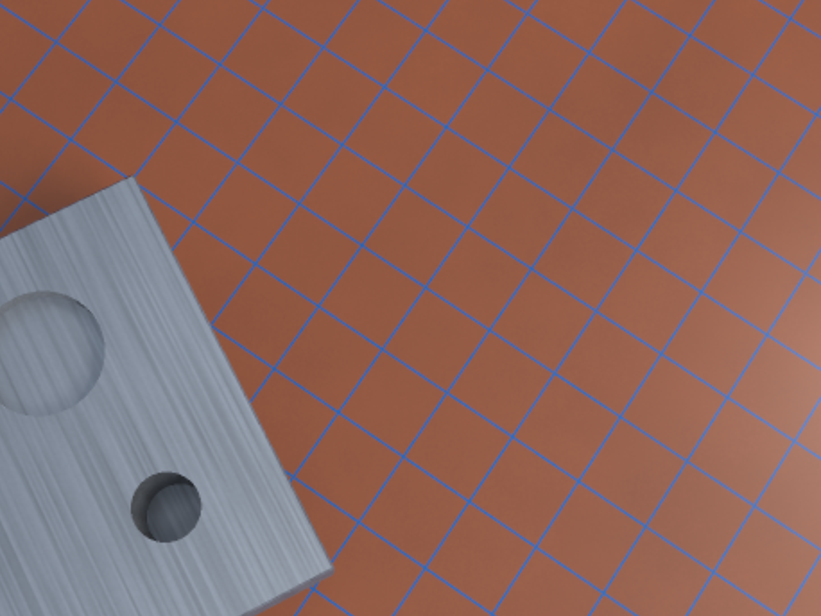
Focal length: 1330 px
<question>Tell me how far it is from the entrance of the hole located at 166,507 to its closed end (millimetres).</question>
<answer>26 mm</answer>
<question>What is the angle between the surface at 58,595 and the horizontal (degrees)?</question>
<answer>0°</answer>
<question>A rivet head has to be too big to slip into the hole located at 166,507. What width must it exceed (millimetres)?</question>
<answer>15 mm</answer>
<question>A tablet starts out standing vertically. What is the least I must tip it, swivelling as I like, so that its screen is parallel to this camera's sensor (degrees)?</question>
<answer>76°</answer>
